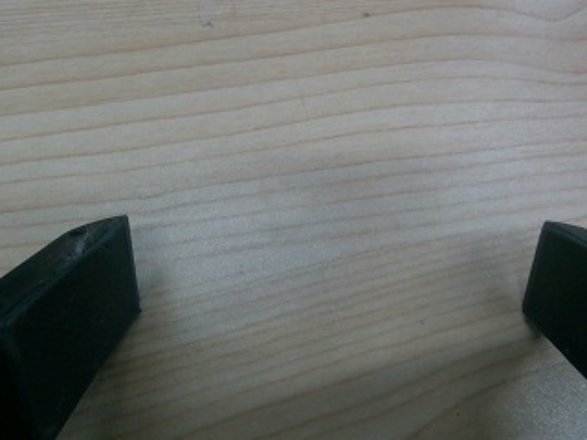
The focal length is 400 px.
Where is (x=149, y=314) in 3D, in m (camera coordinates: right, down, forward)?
(-0.035, 0.023, 0.096)

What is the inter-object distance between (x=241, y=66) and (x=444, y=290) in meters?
0.09

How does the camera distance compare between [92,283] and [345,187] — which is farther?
[345,187]

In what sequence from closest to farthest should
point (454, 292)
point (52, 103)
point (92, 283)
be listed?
point (92, 283), point (454, 292), point (52, 103)

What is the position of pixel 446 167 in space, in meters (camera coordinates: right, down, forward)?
(0.044, -0.015, 0.113)

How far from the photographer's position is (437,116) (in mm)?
121

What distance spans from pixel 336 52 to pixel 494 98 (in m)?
0.05

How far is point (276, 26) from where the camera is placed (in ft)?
0.45

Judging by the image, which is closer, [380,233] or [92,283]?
[92,283]

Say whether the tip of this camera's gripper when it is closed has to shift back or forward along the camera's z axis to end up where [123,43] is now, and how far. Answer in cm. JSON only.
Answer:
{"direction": "forward", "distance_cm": 2.1}

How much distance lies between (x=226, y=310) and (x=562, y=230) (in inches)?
2.92

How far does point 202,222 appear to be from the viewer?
0.11m

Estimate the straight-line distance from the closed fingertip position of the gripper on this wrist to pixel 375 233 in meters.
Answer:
0.01

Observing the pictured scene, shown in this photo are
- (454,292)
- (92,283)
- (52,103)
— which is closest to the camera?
(92,283)

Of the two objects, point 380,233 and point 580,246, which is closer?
point 580,246

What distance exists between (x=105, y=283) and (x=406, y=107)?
0.10 metres

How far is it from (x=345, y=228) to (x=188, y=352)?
0.05 m

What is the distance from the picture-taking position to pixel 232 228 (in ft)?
0.35

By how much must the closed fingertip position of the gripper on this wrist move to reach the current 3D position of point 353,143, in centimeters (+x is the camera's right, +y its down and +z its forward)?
(0.8, -3.0, 0.3)

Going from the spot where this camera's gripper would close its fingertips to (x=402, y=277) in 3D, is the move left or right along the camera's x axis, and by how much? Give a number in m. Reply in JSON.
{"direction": "right", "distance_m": 0.018}

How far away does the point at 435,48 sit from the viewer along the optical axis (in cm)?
13.3

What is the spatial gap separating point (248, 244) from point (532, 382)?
7.4 centimetres

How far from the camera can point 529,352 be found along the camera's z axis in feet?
0.30

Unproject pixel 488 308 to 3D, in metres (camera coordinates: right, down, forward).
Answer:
(0.047, 0.022, 0.096)

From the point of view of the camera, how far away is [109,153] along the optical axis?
0.380 ft

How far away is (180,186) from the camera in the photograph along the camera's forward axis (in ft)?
0.36

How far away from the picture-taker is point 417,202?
10.8 cm
